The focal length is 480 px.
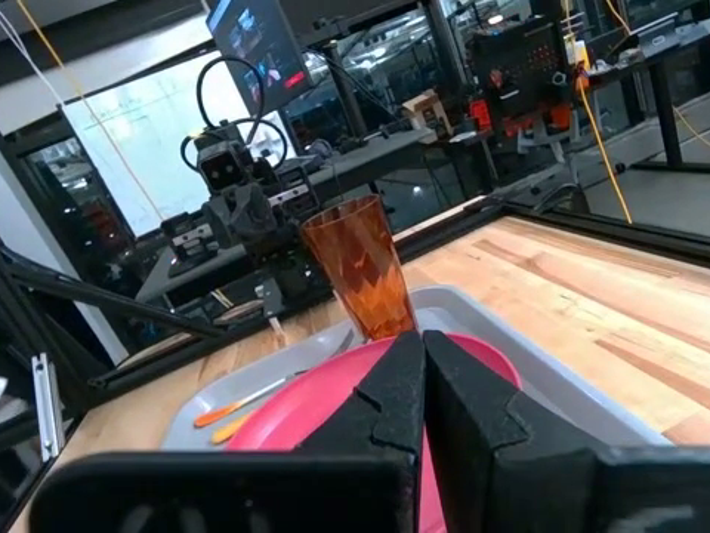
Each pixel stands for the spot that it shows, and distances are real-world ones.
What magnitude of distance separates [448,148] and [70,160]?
2.516m

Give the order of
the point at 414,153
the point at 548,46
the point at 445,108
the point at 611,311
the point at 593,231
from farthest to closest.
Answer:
1. the point at 445,108
2. the point at 548,46
3. the point at 414,153
4. the point at 593,231
5. the point at 611,311

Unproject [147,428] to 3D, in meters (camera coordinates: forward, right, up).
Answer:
(0.598, -0.254, -0.198)

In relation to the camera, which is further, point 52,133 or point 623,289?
point 52,133

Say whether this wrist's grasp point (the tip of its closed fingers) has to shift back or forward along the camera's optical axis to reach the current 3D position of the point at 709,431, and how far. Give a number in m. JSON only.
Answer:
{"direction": "forward", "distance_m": 0.169}

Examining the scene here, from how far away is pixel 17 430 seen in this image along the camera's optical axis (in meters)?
0.723

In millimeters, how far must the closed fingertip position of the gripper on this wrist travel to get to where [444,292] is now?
463

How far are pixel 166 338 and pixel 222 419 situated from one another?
1.210 ft

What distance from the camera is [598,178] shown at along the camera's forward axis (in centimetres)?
345.9

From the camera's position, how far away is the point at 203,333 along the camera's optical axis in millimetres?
747

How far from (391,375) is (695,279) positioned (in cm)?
45.7

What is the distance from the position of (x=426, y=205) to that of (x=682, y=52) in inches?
74.05

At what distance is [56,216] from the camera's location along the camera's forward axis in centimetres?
337.7

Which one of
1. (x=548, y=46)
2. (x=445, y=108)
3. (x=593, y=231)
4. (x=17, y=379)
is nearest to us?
(x=593, y=231)

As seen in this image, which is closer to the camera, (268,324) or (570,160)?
(268,324)

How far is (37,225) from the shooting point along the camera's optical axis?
3270 millimetres

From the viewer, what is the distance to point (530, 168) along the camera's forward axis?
380.0 cm

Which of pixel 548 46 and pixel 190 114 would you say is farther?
pixel 190 114

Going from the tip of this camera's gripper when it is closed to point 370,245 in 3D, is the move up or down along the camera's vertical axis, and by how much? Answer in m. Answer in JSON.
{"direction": "up", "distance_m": 0.040}

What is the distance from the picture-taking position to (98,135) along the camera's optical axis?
9.707 ft

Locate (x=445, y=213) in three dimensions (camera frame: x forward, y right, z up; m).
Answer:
(0.957, 0.184, 0.105)

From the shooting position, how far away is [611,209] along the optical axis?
2.893 m

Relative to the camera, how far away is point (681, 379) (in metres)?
0.321

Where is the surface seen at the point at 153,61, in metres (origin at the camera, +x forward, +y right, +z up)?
(3.254, -1.343, 1.367)

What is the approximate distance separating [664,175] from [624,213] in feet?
2.038

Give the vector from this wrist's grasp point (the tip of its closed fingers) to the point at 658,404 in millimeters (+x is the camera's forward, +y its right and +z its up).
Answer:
(203, 189, -75)

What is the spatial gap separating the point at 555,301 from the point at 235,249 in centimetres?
78.5
